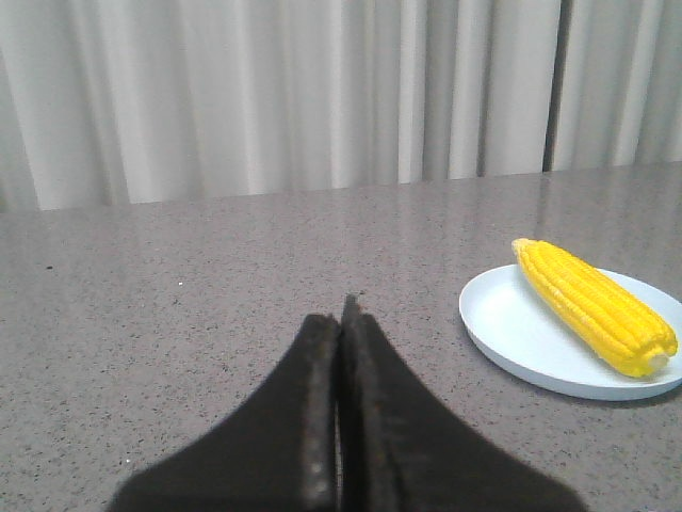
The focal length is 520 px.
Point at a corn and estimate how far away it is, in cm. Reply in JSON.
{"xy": [626, 333], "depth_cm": 37.1}
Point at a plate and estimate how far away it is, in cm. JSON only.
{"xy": [513, 325], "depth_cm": 44.6}
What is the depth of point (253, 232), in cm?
66.9
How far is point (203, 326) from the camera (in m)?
0.467
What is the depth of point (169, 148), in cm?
77.1
